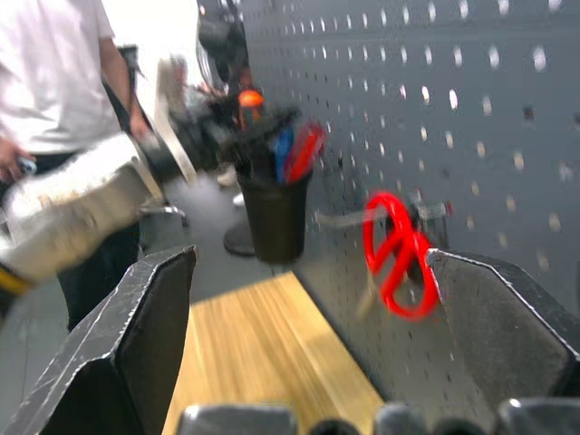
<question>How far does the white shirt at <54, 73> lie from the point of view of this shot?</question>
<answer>97.8 cm</answer>
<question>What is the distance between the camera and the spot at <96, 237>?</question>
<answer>31.2 cm</answer>
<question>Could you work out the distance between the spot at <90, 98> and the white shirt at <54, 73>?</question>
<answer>10.2 cm</answer>
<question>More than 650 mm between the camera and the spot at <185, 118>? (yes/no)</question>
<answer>No</answer>
